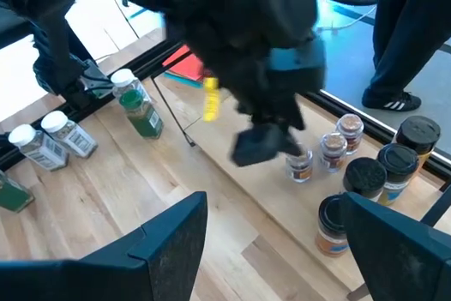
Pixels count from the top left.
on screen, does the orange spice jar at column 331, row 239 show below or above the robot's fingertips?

below

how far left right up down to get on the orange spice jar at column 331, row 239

8.1 cm right / 14.4 cm down

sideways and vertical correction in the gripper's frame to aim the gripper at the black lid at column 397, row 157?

16.1 cm right / 6.0 cm down

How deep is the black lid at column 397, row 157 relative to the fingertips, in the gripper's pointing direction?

about 20.6 cm

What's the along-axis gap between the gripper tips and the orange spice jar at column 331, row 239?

about 16.5 cm

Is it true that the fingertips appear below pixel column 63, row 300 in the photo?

no

